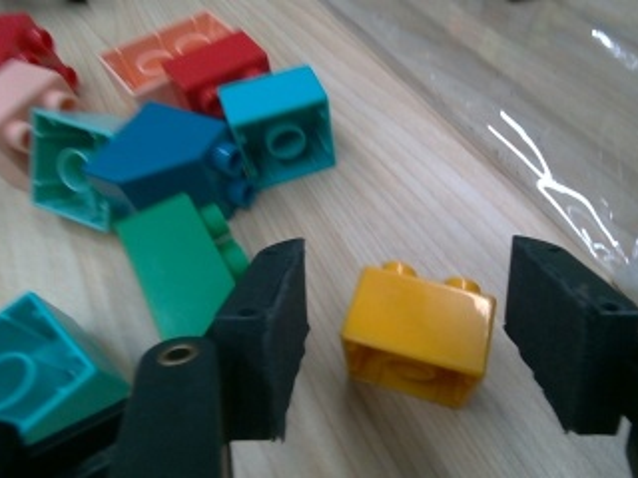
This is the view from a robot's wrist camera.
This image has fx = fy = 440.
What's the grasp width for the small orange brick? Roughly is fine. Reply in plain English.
For the small orange brick, the width is 0.03 m.
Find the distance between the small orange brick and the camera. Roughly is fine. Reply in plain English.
The camera sees the small orange brick at a depth of 0.09 m.
